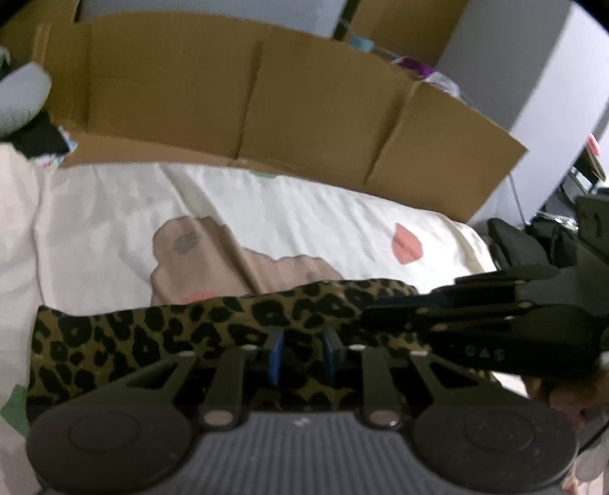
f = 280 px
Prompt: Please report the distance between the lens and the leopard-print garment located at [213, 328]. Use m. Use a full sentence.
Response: The camera sees the leopard-print garment located at [213, 328] at a depth of 0.175 metres.

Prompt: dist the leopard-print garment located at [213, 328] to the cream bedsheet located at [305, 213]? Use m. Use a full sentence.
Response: Going straight from the leopard-print garment located at [213, 328] to the cream bedsheet located at [305, 213] covers 0.197 metres.

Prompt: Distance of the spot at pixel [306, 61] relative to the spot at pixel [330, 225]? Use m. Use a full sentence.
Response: The estimated distance from the spot at pixel [306, 61] to the spot at pixel [330, 225] is 0.223 metres.

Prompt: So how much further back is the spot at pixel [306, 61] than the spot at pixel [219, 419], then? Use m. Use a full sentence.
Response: The spot at pixel [306, 61] is more remote from the camera than the spot at pixel [219, 419] by 0.241 metres.

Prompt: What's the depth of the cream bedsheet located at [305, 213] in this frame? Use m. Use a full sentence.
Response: The camera sees the cream bedsheet located at [305, 213] at a depth of 0.332 metres.

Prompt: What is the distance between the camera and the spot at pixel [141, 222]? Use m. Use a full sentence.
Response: The z-distance from the camera to the spot at pixel [141, 222] is 0.246 metres.

